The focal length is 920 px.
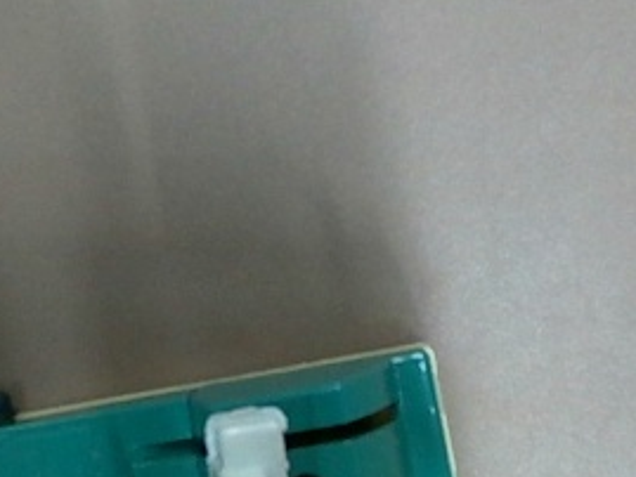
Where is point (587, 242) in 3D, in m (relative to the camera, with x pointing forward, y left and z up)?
(0.222, -0.065, -0.001)

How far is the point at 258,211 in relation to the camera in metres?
0.226

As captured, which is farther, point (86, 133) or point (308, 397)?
point (86, 133)

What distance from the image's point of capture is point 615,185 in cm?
22.2

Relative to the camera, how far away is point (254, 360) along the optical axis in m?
0.223

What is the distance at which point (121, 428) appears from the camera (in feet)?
0.637

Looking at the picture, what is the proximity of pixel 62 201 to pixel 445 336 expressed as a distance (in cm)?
10.0

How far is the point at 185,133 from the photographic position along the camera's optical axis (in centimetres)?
22.8

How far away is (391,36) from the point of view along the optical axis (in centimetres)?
22.7

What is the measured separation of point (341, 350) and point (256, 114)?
6.2 cm

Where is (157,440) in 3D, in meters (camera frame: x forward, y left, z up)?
(0.193, 0.034, -0.043)

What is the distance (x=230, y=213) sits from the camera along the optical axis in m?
0.226

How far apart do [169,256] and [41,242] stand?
0.033 meters

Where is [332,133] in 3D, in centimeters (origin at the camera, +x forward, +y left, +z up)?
(22.6, -0.3, 2.6)

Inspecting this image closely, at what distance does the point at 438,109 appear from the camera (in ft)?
0.739

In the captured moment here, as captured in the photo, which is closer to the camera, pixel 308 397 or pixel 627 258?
pixel 308 397

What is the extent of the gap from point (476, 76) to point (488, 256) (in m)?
0.044

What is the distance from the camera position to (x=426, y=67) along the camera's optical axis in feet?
0.742

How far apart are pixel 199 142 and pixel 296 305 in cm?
4.7

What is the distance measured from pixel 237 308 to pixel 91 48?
0.076 metres
